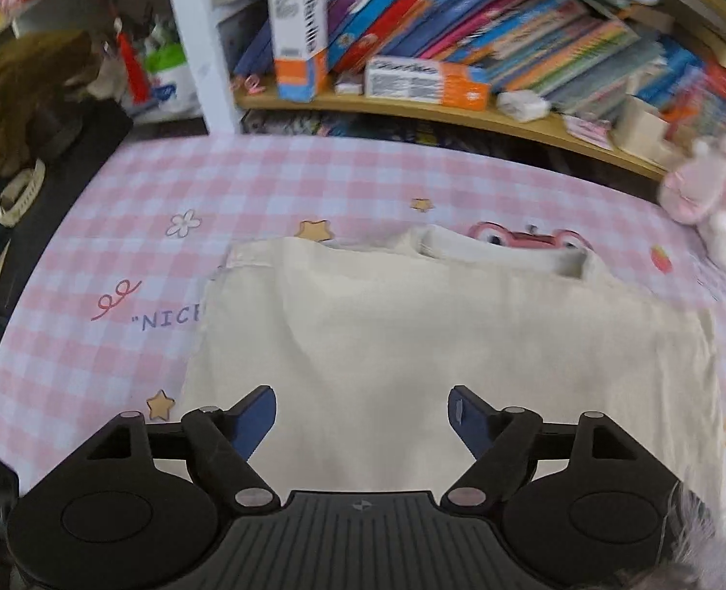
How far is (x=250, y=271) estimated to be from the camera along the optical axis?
273 millimetres

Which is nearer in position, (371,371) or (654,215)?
(371,371)

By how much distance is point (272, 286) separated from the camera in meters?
0.267

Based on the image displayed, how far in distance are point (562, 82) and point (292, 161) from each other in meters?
0.353

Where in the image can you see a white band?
(22,195)

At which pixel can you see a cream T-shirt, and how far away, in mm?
(444, 332), 250 mm

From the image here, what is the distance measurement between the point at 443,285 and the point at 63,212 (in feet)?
1.440

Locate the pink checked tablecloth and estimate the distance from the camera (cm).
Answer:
[254, 191], 32.2 cm

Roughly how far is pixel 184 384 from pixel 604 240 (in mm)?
394

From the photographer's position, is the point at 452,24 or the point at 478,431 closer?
the point at 478,431

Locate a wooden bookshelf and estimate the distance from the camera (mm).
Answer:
(468, 112), 356 mm

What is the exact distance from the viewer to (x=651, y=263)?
11.53 inches

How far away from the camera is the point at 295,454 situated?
0.672ft

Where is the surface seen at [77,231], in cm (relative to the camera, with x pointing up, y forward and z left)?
(7.4, 30.4, 31.4)

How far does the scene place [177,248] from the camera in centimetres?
28.8

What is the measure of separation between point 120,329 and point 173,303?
2.10 inches

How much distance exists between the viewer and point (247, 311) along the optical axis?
0.841 ft

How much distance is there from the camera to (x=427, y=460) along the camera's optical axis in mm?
204

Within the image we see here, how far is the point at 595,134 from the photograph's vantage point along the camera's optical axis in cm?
34.7

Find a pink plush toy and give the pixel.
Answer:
[710, 201]

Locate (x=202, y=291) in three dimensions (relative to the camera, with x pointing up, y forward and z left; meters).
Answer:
(0.003, 0.265, 0.126)
